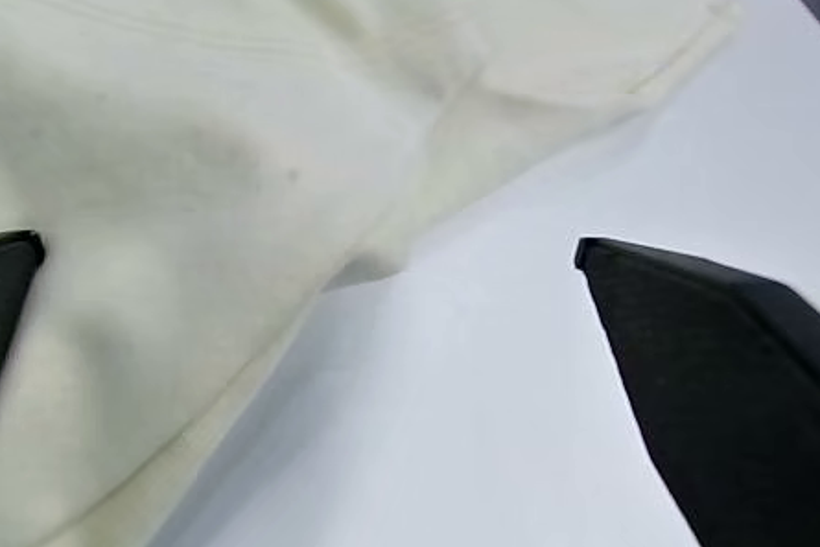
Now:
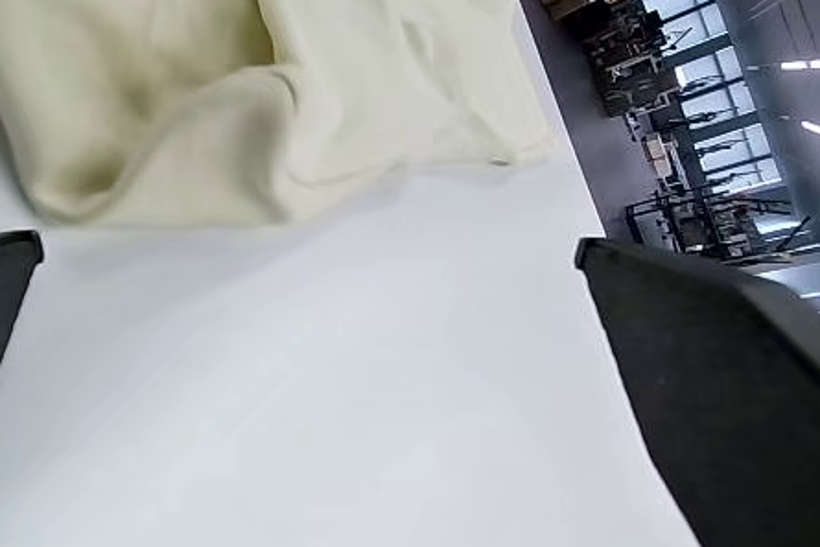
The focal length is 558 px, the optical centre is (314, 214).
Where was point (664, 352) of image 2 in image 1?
on the gripper
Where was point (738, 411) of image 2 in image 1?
on the gripper
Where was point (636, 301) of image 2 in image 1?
on the gripper
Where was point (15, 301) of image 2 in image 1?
on the gripper
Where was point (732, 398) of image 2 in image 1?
on the gripper
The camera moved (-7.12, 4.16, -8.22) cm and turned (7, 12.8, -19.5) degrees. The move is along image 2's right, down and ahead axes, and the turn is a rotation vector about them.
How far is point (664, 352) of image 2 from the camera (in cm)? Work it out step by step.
In image 1: it moves with the camera, so can't triangulate
Estimated depth ≈ 7.5 cm
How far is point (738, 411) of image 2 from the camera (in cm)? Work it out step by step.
In image 1: it moves with the camera, so can't triangulate
Estimated depth ≈ 6.1 cm
